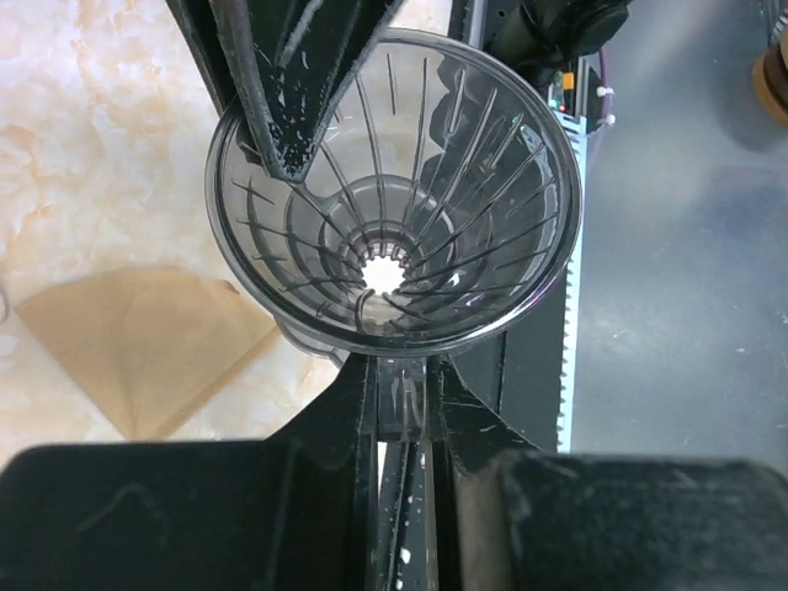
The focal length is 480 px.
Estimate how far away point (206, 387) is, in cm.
31.0
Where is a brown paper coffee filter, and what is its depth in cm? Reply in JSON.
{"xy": [152, 341], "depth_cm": 30.5}
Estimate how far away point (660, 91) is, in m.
0.499
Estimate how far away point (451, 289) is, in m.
0.159
